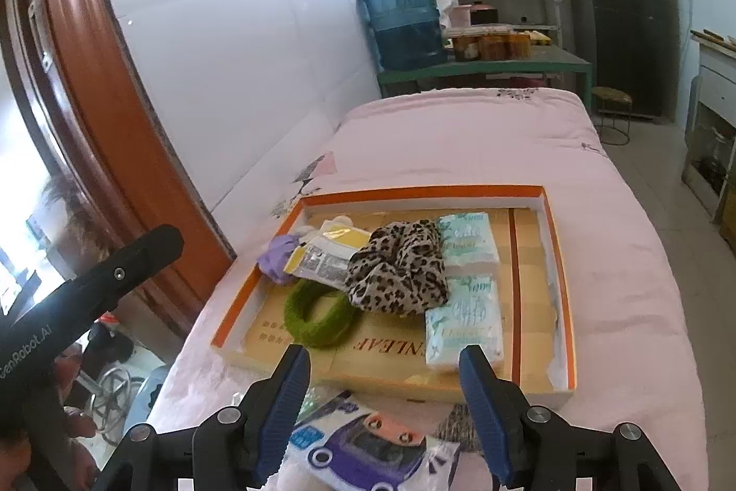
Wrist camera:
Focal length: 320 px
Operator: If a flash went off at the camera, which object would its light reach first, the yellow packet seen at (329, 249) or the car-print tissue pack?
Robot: the car-print tissue pack
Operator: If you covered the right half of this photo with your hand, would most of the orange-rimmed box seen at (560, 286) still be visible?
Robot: no
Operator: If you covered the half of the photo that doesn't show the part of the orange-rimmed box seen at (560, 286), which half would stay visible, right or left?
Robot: right
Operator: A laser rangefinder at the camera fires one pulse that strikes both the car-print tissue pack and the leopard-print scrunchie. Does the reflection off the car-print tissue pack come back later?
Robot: no
